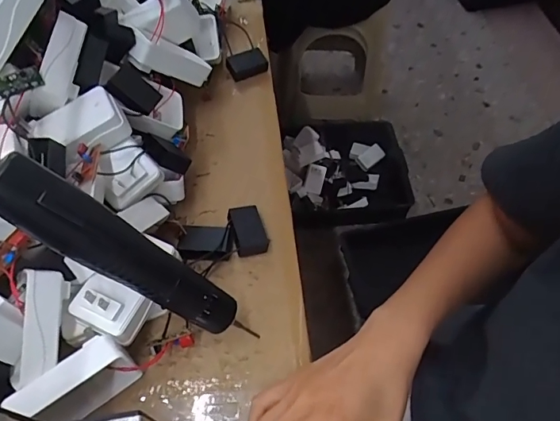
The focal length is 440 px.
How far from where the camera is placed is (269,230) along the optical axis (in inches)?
17.74

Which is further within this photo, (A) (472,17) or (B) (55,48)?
(A) (472,17)

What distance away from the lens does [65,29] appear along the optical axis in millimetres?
401

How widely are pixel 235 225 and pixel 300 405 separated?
18.4 cm

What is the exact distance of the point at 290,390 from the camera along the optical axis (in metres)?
0.327

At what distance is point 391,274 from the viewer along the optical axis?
3.844 ft

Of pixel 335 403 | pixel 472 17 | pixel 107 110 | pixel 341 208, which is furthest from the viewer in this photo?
pixel 472 17

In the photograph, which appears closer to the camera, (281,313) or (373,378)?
(373,378)

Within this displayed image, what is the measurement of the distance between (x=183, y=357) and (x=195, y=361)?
0.011 m

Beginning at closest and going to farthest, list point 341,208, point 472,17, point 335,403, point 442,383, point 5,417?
point 5,417, point 335,403, point 442,383, point 341,208, point 472,17

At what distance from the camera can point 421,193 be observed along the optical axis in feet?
4.545

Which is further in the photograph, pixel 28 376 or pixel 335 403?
pixel 28 376

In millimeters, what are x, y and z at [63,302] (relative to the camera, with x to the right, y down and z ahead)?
(-175, 74, 357)

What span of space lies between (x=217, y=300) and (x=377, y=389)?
13.5 centimetres

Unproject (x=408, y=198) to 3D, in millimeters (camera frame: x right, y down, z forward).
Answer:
(399, -38, 1375)

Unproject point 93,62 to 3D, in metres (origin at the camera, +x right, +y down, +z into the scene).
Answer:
(-0.177, -0.141, 0.420)

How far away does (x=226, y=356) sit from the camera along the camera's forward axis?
0.380 metres

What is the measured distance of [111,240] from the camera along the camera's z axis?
290mm

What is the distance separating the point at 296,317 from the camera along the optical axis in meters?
0.402

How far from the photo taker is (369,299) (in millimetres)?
1167

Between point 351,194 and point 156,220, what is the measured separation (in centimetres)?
96.2

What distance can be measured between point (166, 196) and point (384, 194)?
1.005m

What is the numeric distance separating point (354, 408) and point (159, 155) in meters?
0.273
